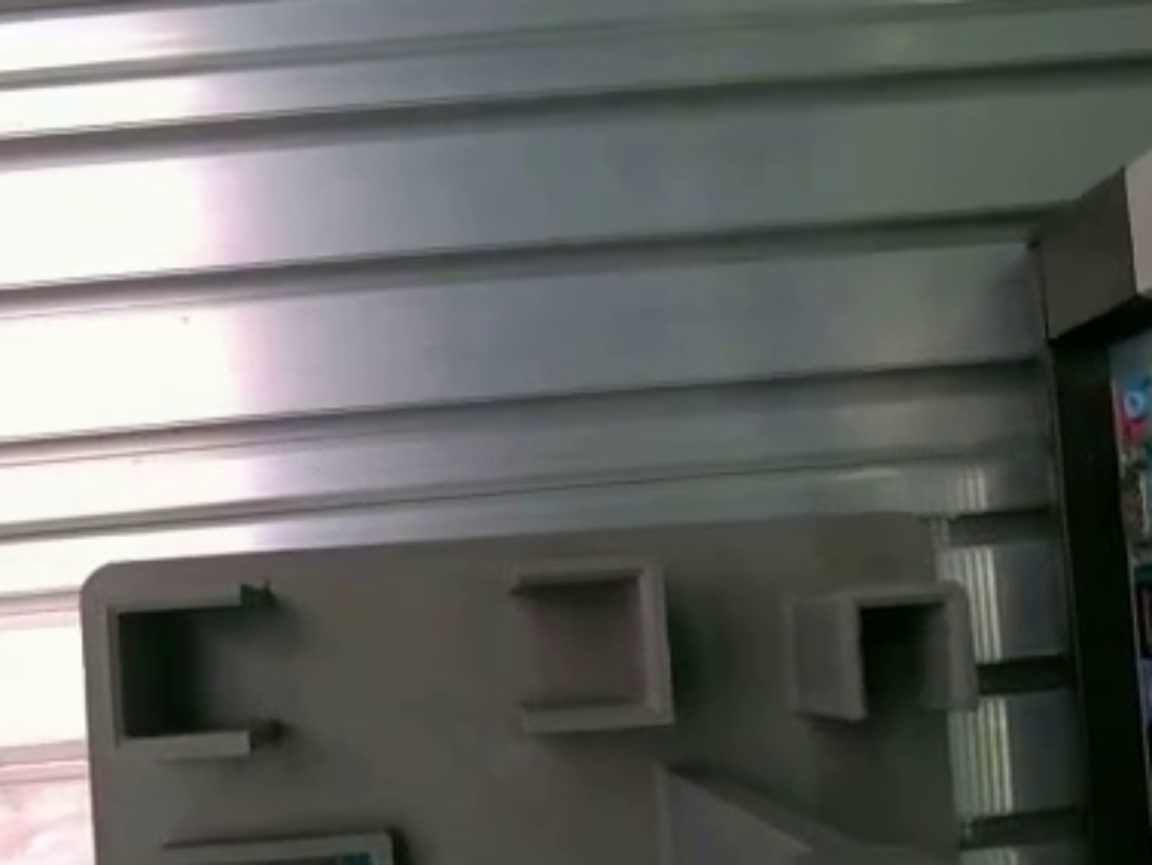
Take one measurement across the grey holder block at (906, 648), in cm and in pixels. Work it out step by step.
Physical span: about 4.6 cm
Endpoints: (786, 661), (971, 642)
Span in pixels = sqrt((971 - 786)^2 + (661 - 642)^2) = 186 px
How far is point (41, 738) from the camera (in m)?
0.310
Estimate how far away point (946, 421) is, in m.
0.317
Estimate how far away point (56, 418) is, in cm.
31.2
